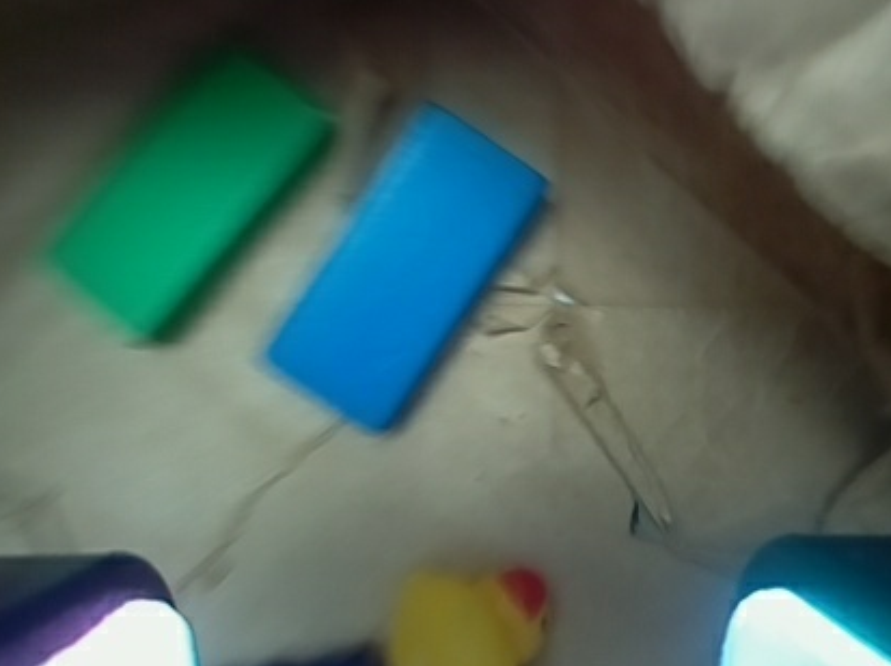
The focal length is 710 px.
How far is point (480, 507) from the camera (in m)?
0.150
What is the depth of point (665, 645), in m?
0.145
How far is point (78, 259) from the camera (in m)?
0.144
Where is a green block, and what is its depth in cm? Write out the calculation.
Position in the image: (190, 188)
Opposite edges: (95, 304), (284, 78)
Apparent span = √((284 - 95)² + (304 - 78)²) = 295 px
Real span ≈ 6.1 cm
Depth = focal length × real span / apparent span = 710 × 6.1 / 295 = 14.7 cm
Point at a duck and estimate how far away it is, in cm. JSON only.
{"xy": [462, 647], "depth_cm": 13.5}
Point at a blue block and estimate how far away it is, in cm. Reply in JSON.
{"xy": [408, 266], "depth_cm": 13.8}
